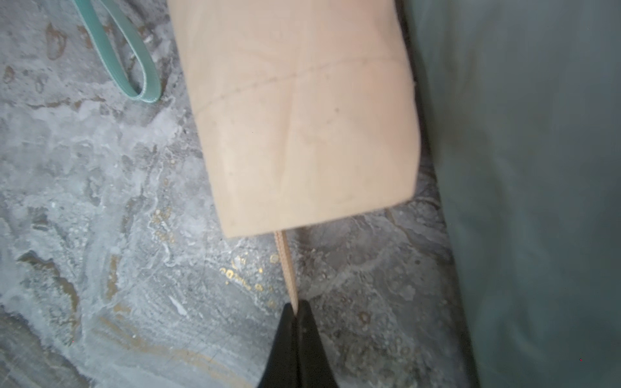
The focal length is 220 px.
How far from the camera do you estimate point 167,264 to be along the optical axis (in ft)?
0.354

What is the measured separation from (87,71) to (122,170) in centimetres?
5.0

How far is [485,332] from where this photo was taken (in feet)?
0.224

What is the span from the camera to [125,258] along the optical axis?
11.1 cm

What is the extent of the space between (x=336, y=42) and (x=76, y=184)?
142mm

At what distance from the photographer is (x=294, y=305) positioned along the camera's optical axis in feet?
0.289

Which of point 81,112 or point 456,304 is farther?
point 81,112

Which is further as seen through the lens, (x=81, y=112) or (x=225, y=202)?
(x=81, y=112)

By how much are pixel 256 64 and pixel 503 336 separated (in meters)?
0.103

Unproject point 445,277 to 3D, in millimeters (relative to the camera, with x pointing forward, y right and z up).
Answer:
(89, 60, -33)

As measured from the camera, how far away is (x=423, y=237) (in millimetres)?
90

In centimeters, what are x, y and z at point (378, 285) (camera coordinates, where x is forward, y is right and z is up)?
(9.3, 3.4, -3.8)

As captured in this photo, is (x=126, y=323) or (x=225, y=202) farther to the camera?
(x=126, y=323)

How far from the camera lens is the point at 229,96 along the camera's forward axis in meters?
0.064

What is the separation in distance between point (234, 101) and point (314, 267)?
0.230 feet

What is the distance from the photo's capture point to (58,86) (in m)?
0.112

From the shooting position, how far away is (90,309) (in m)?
0.116

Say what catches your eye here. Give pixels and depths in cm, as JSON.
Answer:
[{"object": "cream sleeve", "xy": [302, 117], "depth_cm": 6.2}, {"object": "counter", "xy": [101, 235], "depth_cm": 11.3}, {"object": "mint sleeve", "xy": [521, 168], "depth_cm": 5.4}]
